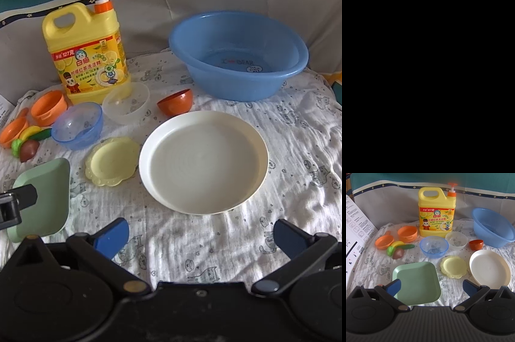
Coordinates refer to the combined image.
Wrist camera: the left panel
The breadth of the white plate at x=204, y=162 is about 18.9 centimetres.
The z-distance from the camera to the white plate at x=204, y=162 is 33.8 centimetres.
In camera coordinates, the green plate at x=47, y=199 has a depth of 30.3 centimetres.
